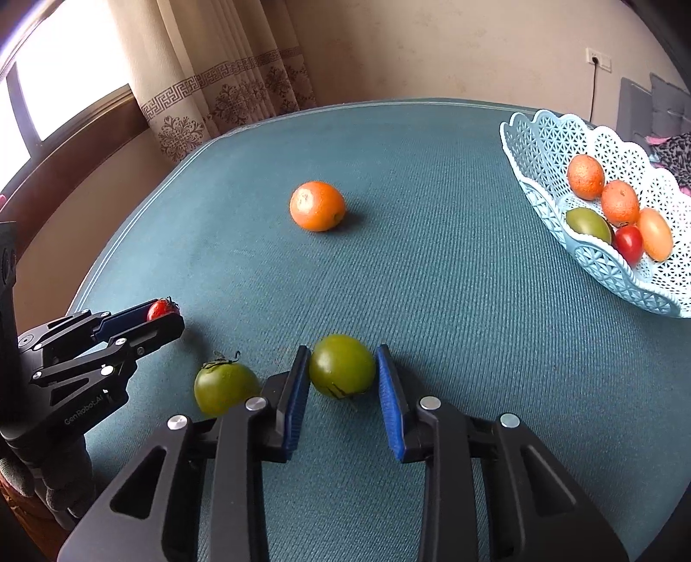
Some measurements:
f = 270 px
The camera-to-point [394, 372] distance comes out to 9.7 centimeters.
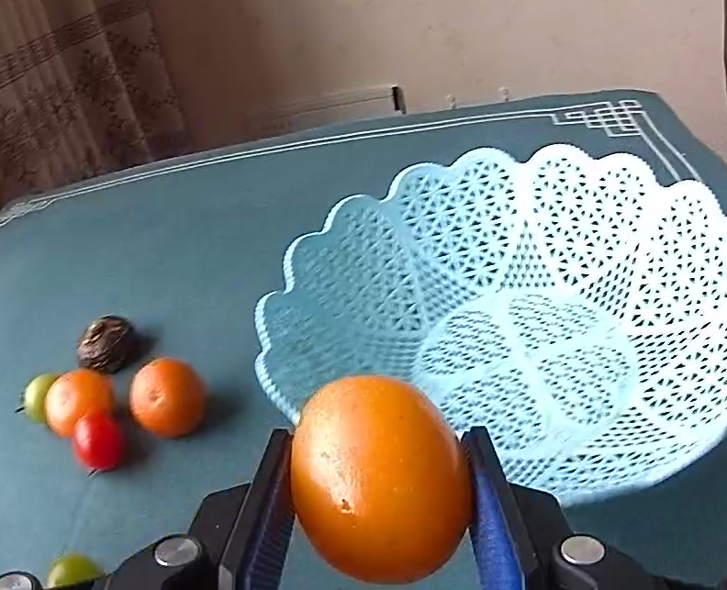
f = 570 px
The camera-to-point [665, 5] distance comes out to 116.4 centimeters.
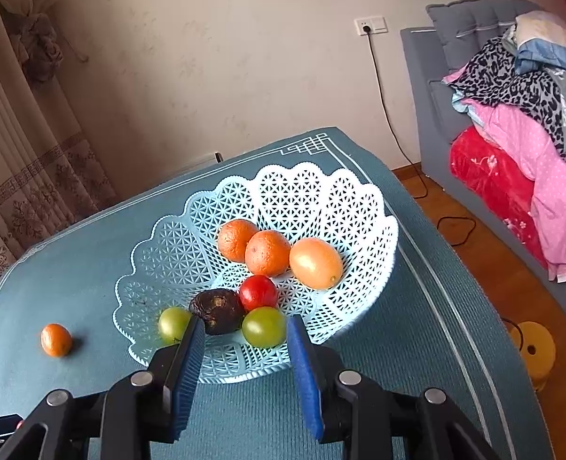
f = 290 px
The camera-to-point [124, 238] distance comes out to 39.0 centimeters.
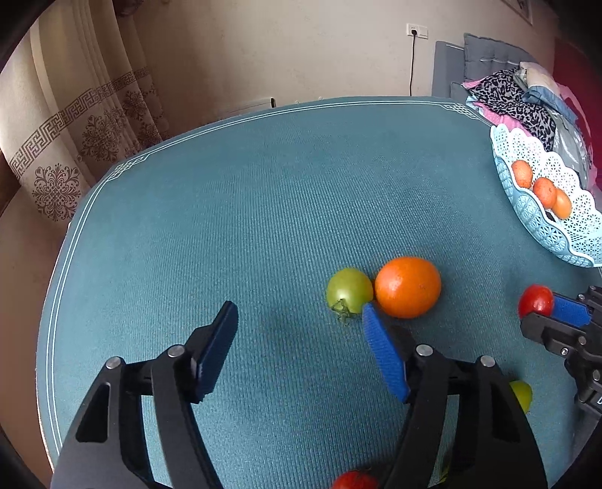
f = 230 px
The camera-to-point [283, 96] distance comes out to 108.9 centimeters.
